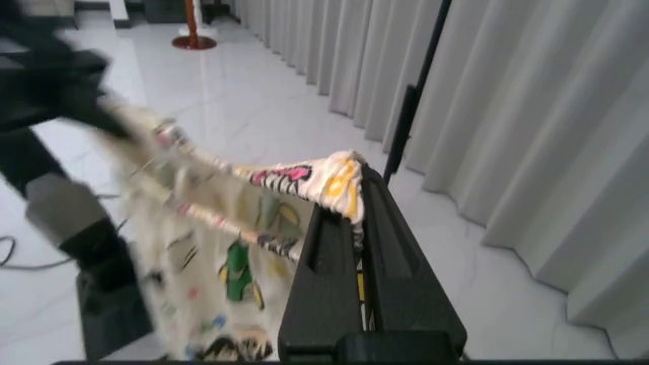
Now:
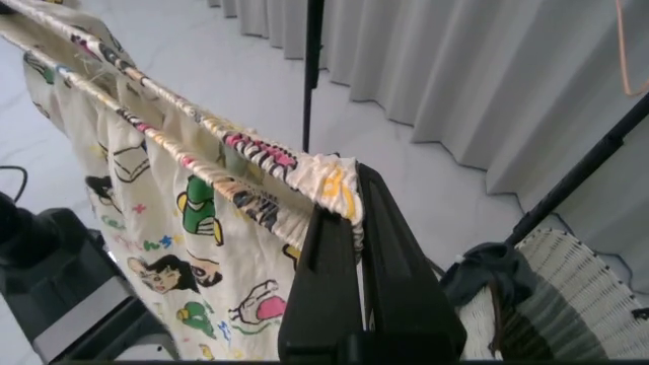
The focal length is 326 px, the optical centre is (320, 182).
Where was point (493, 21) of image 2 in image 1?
[590, 139]
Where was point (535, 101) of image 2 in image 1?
[638, 230]
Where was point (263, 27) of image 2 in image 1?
[350, 107]
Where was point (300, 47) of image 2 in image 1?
[382, 129]
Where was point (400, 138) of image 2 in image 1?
[469, 237]
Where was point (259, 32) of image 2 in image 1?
[345, 111]
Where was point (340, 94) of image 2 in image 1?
[413, 182]
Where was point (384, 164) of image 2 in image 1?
[447, 264]
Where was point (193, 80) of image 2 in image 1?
[278, 144]
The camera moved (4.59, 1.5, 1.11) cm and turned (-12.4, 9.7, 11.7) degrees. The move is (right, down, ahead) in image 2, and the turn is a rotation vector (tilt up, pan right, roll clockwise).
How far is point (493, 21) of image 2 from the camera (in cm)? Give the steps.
In image 1: (590, 139)
Lens distortion: too large to triangulate
Depth by eye ≈ 113.0 cm
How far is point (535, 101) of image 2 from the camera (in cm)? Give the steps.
In image 1: (638, 230)
Lens distortion: too large to triangulate
Depth by eye ≈ 113.7 cm
